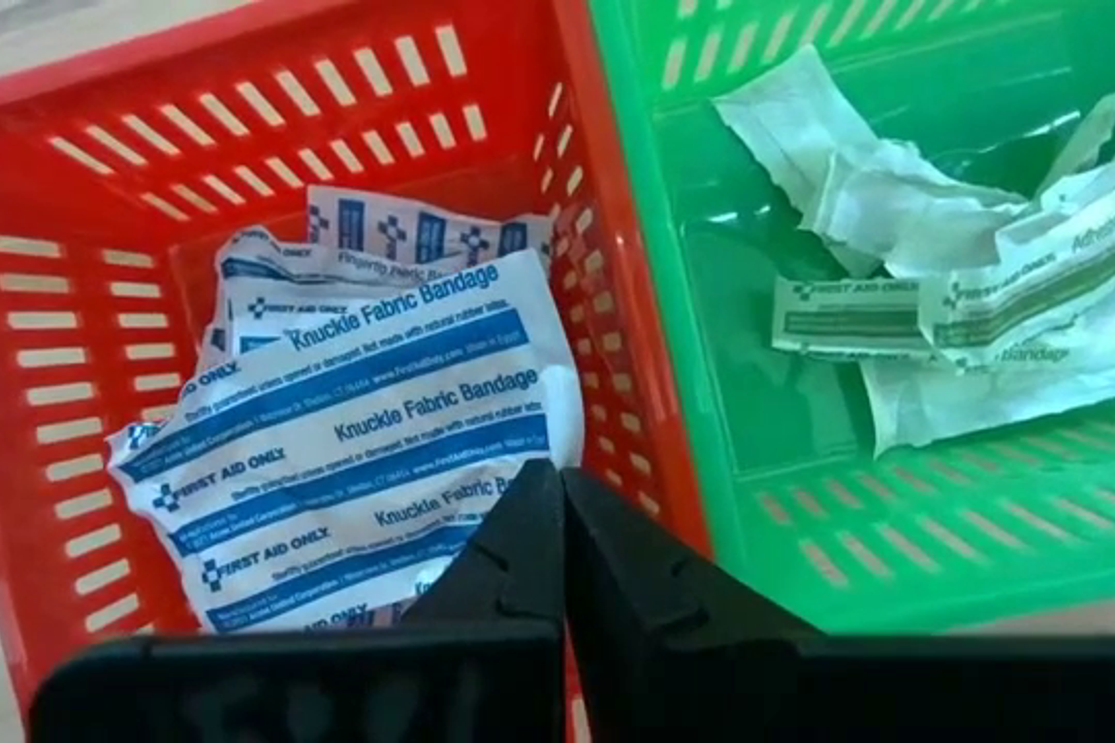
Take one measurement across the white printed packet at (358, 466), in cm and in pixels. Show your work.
Physical size ≈ 8.4 cm
Edge pixels: (163, 541), (576, 383)
Size in the image = sqrt((576 - 163)^2 + (541 - 383)^2) = 442 px
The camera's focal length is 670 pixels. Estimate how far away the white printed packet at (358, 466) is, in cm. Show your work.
Depth = focal length * physical size / size in the image = 670 * 8.4 / 442 = 12.7 cm
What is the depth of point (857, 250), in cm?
13.3
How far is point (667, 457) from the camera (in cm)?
10.0
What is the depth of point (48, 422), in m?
0.121
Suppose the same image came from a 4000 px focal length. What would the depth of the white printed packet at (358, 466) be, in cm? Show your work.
Depth = focal length * physical size / size in the image = 4000 * 8.4 / 442 = 76.0 cm
